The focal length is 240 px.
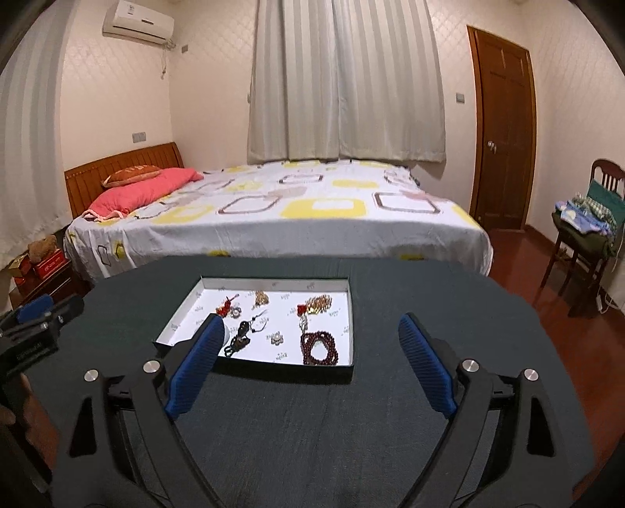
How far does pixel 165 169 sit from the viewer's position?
1.505 meters

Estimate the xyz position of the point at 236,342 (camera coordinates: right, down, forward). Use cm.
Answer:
(-12.4, 14.8, 36.3)

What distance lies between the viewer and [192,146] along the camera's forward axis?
2.026 meters

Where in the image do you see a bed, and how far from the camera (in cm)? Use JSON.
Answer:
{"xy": [274, 211], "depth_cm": 76.6}

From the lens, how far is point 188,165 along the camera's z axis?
83.39 inches

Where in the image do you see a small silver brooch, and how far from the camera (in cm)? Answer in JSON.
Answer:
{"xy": [276, 338], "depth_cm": 37.9}

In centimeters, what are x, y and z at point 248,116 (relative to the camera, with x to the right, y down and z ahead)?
(-56.6, -121.2, 185.8)

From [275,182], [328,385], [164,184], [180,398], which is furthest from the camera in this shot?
[164,184]

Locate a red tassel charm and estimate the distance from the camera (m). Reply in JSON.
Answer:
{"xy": [225, 307], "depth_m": 0.438}

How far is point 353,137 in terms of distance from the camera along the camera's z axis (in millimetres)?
1761

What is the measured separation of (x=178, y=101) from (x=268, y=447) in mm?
2705

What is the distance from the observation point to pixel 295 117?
1725 mm

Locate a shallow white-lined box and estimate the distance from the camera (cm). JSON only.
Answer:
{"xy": [350, 313], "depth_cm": 40.3}

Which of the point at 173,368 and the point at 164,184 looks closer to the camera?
the point at 173,368

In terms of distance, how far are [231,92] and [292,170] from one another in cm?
112.2

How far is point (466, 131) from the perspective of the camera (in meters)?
1.600

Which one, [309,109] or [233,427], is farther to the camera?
[309,109]

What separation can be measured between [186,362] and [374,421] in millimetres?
265

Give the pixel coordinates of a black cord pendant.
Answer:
(240,334)

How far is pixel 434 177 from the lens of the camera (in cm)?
184.4

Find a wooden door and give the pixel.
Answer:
(504, 133)

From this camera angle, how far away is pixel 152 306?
0.465 meters

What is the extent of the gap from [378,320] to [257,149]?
191.7cm
